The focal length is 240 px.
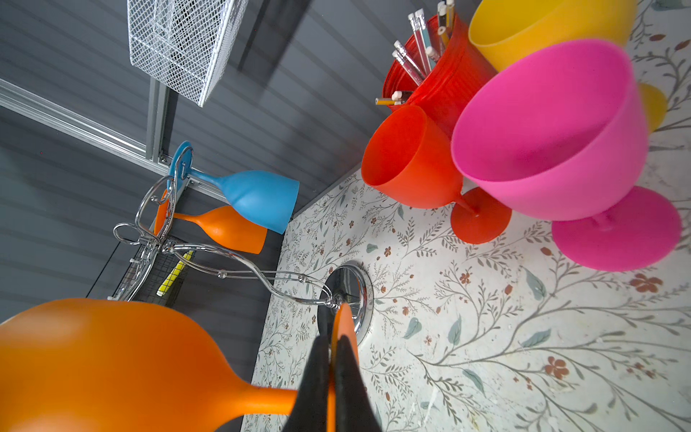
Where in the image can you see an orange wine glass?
(112, 366)

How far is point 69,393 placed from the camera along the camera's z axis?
0.302 ft

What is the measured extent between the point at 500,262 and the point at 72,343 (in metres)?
0.342

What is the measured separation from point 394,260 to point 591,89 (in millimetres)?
304

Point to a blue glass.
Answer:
(257,194)

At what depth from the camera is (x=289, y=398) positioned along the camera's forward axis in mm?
104

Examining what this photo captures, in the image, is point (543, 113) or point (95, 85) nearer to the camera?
point (543, 113)

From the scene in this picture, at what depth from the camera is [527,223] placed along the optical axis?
0.863ft

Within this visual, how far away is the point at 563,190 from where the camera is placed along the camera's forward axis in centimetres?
12.6

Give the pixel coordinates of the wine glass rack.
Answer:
(239,269)

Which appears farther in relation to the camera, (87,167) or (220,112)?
(87,167)

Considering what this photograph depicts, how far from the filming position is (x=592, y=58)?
0.127 m

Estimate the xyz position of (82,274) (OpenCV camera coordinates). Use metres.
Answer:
(-0.598, 0.142, 0.578)

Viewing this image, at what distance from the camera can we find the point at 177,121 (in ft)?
2.052

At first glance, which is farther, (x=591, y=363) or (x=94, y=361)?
(x=591, y=363)

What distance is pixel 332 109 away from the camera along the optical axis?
1.780 feet

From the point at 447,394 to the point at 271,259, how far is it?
0.695 m

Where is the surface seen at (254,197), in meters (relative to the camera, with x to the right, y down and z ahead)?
(-0.111, -0.017, 0.345)

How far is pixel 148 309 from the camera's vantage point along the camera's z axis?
0.407ft

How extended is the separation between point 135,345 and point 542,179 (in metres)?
0.202
